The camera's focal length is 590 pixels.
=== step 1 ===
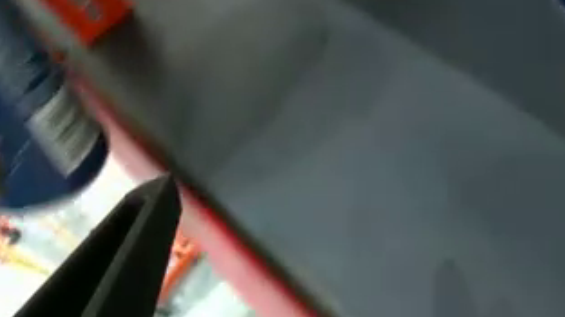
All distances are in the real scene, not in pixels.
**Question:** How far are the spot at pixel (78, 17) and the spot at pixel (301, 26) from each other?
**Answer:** 142 millimeters

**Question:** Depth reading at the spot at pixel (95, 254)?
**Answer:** 104 millimeters

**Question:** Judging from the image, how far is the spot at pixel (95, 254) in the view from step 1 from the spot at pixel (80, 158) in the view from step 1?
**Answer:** 178 millimeters

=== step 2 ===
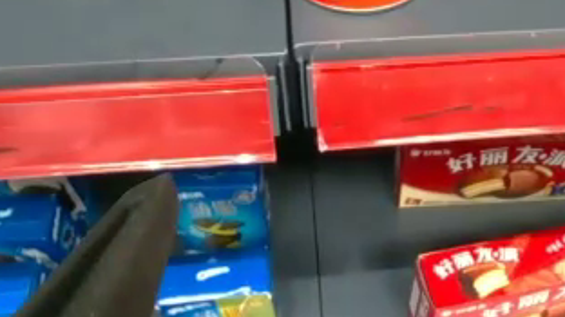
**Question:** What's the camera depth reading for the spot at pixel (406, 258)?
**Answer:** 666 millimeters

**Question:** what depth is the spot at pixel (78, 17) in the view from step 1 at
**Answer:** 411 millimeters

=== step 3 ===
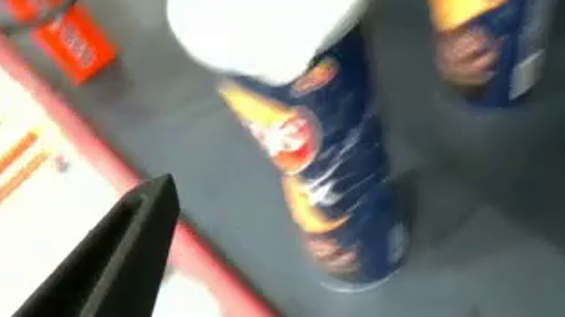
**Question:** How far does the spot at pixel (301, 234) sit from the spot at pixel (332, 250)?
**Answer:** 83 millimeters

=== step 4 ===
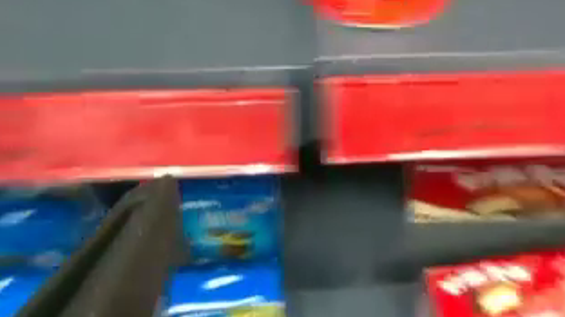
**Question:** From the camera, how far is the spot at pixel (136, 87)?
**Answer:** 278 millimeters

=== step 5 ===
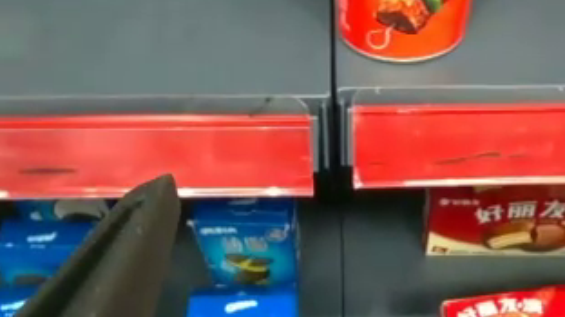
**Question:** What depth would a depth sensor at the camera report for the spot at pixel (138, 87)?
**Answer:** 296 millimeters

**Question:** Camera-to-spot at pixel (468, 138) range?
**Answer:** 277 millimeters

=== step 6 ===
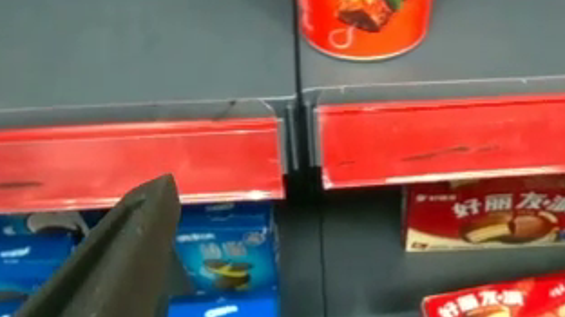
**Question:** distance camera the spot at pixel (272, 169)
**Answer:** 285 millimeters

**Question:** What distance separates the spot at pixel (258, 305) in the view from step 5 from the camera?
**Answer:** 533 millimeters

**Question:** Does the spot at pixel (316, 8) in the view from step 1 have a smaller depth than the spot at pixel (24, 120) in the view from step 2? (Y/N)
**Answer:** N

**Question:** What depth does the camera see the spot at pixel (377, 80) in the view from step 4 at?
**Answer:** 265 millimeters

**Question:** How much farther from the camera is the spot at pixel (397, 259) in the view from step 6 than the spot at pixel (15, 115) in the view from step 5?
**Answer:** 406 millimeters

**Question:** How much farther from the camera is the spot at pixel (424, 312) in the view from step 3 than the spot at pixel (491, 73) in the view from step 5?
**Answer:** 67 millimeters

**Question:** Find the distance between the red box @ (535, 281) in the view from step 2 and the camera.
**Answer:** 510 millimeters

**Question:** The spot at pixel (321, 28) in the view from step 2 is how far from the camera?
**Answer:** 270 millimeters

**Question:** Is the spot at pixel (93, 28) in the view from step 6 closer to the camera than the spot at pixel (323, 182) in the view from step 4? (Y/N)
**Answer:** Y

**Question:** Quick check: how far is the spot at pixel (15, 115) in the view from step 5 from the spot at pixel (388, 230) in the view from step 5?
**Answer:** 520 millimeters

